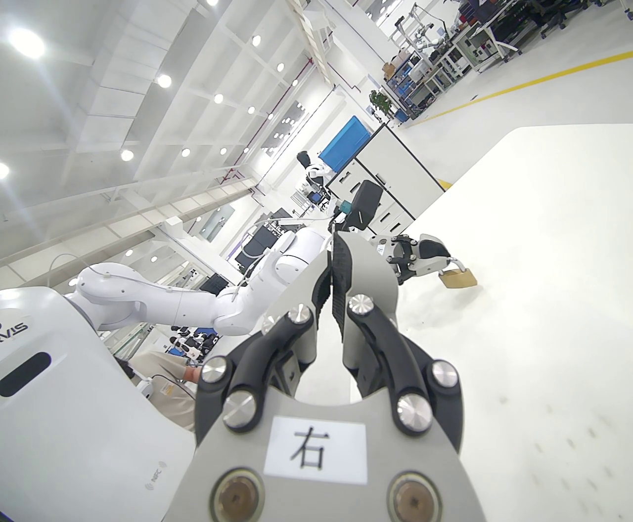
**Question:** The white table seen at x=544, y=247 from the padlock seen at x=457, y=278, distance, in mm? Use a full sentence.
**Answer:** The distance separating the white table seen at x=544, y=247 and the padlock seen at x=457, y=278 is roughly 115 millimeters.

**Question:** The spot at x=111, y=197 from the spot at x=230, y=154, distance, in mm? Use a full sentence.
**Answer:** The distance separating the spot at x=111, y=197 and the spot at x=230, y=154 is roughly 3171 millimeters.

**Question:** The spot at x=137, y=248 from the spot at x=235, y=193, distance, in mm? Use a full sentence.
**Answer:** The distance separating the spot at x=137, y=248 and the spot at x=235, y=193 is roughly 2692 millimeters.

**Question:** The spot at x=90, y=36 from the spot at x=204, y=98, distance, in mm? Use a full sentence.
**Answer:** The distance separating the spot at x=90, y=36 and the spot at x=204, y=98 is roughly 2248 millimeters.

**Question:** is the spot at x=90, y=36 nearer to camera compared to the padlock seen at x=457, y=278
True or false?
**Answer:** False.

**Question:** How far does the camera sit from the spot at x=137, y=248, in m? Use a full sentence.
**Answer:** Along the camera's viewing axis, the spot at x=137, y=248 is 4.996 meters out.

